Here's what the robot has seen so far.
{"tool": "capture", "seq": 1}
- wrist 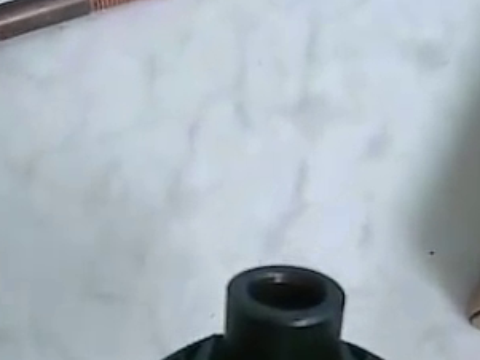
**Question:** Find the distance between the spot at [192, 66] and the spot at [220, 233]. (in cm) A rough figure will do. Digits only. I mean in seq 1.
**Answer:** 6

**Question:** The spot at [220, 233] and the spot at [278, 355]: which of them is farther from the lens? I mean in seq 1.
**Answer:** spot at [220, 233]

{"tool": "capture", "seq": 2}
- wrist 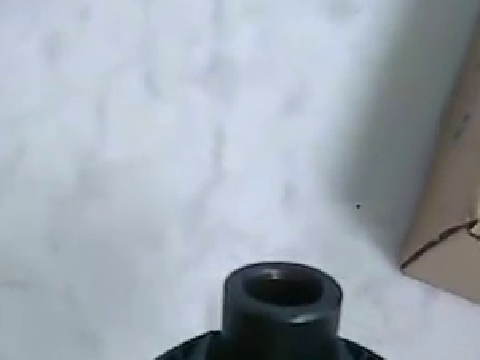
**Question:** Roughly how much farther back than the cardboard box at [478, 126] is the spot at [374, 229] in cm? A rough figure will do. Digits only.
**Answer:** 3

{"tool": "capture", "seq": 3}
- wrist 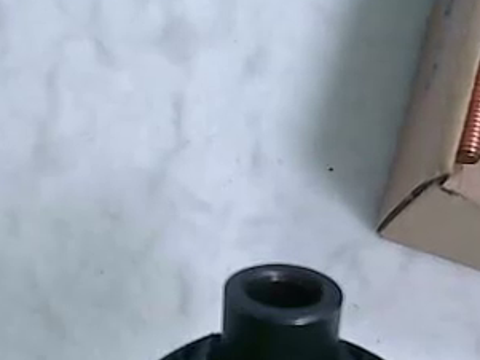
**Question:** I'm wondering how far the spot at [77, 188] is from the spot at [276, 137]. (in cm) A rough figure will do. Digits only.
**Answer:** 6

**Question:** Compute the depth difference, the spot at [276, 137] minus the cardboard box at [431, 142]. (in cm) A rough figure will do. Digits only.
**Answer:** 4

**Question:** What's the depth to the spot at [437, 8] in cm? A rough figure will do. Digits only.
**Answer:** 22

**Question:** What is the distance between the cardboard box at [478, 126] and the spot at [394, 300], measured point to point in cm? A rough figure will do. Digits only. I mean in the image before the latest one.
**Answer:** 6

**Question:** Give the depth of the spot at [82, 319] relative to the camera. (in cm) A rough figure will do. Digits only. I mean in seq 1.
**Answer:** 20

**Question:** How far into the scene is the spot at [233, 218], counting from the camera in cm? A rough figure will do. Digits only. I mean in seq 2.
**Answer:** 21

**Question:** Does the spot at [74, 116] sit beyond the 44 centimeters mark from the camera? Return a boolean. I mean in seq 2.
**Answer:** False

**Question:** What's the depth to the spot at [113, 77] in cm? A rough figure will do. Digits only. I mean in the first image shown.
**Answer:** 23

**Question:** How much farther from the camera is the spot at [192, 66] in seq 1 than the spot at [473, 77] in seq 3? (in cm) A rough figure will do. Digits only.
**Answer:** 7

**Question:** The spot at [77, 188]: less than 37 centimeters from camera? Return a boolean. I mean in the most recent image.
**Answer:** True

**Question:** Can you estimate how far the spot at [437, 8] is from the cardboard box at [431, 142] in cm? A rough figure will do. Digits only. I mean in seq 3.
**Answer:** 7

